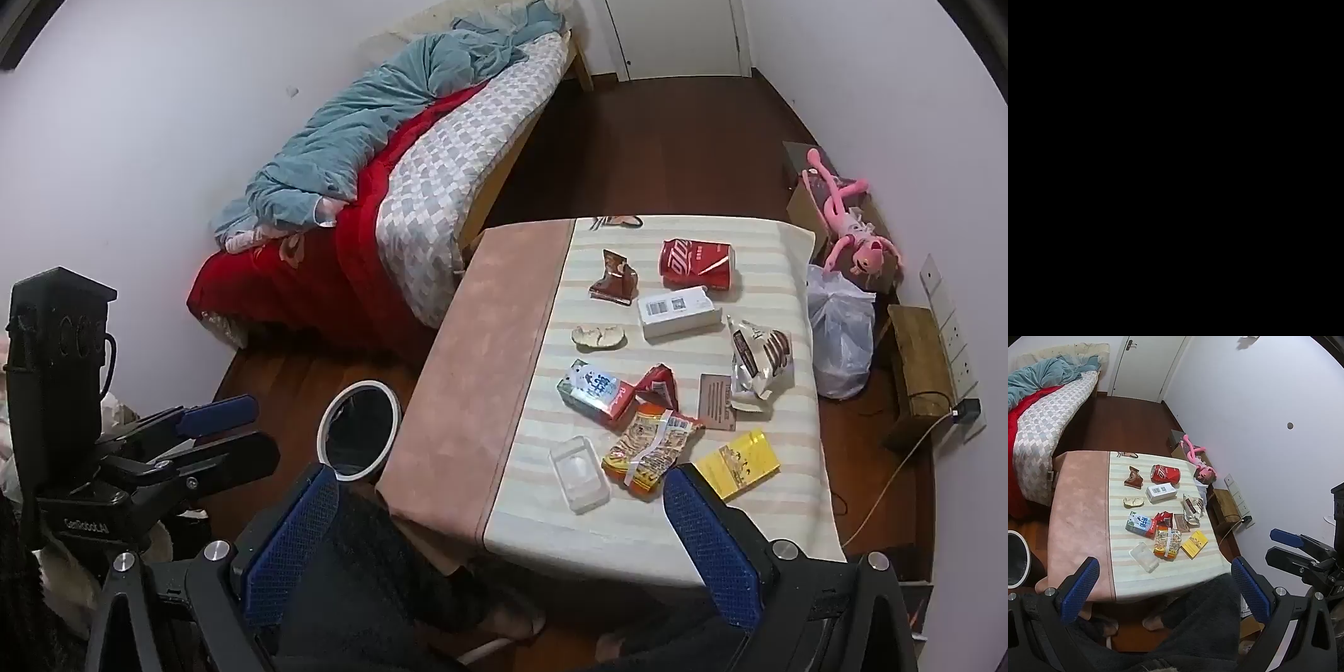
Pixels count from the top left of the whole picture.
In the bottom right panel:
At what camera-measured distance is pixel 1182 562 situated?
48.2 centimetres

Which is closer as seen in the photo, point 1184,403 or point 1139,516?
point 1139,516

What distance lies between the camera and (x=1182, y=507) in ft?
2.007

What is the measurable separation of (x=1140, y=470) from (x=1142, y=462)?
5.5 cm

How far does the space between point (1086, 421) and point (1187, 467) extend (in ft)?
4.709

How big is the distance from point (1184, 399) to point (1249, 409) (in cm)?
111.6

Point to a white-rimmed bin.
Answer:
(1010,558)

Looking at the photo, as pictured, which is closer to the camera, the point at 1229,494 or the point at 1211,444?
the point at 1229,494

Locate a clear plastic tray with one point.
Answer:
(1143, 557)

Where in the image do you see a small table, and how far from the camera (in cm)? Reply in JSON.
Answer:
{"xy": [1078, 517], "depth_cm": 42.1}

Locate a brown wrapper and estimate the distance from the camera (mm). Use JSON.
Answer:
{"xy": [1133, 480], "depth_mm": 558}

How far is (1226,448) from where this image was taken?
123.0 cm

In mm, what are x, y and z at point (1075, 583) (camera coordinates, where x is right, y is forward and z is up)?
(-60, 72, -47)

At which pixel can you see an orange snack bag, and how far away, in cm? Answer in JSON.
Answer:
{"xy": [1167, 545], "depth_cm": 46.8}

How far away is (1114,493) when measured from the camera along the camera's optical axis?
0.522m

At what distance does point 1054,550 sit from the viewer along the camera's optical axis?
1.093 feet

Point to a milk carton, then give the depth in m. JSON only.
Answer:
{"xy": [1139, 527], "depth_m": 0.456}

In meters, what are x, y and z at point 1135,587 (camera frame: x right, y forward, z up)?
(-0.108, 0.381, -0.227)

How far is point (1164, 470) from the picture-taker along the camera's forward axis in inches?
23.94

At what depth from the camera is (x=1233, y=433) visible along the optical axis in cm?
114.7

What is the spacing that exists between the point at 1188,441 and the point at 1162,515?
1104 mm

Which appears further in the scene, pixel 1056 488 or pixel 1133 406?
pixel 1133 406

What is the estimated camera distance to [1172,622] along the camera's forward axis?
0.502 meters
